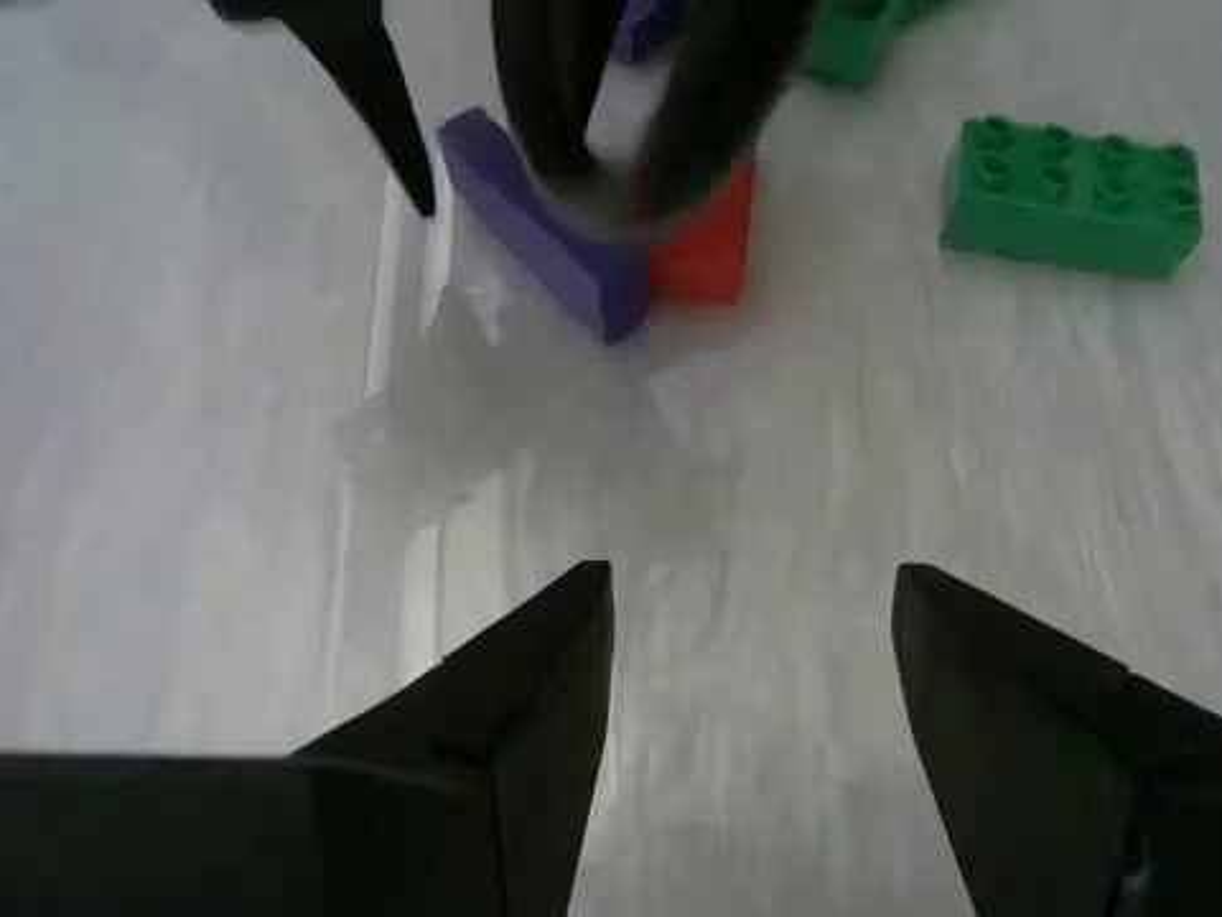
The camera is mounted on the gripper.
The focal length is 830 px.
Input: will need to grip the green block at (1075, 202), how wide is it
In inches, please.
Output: The breadth of the green block at (1075, 202) is about 1.4 inches.
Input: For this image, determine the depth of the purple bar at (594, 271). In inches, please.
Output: Seen from the camera, the purple bar at (594, 271) lies at a depth of 8.1 inches.
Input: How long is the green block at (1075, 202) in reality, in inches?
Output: A ruler laid along the green block at (1075, 202) would read about 2.5 inches.
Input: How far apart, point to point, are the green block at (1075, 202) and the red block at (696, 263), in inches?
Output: A string stretched from the green block at (1075, 202) to the red block at (696, 263) would measure 4.0 inches.
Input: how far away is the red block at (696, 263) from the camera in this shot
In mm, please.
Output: Seen from the camera, the red block at (696, 263) lies at a depth of 217 millimetres.
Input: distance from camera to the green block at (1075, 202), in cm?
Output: The green block at (1075, 202) has a depth from the camera of 21.8 centimetres.
